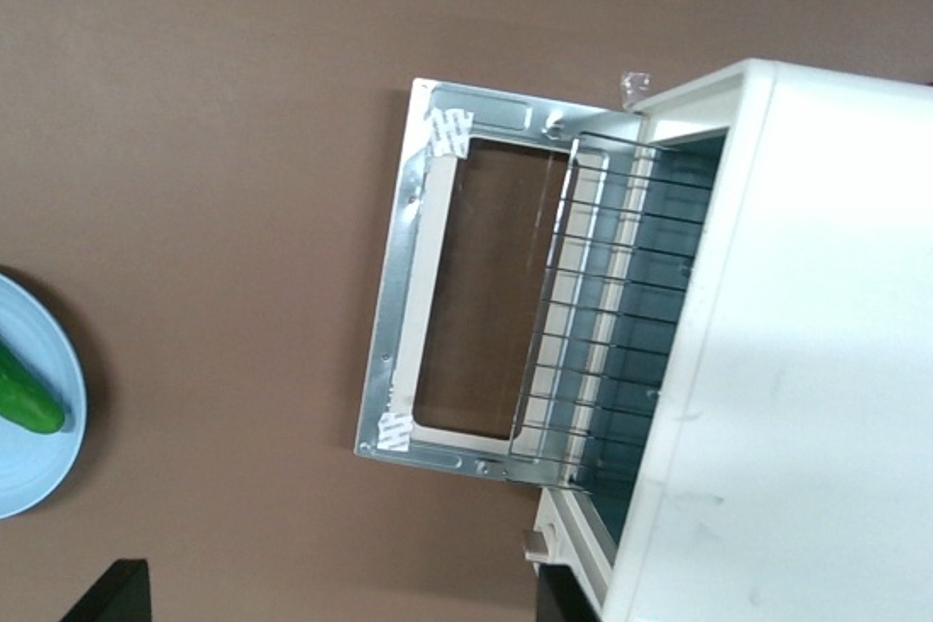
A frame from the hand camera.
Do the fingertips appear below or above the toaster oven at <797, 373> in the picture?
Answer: Below.
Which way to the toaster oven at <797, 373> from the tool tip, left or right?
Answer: right
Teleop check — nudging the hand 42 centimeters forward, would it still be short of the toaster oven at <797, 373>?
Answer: No.
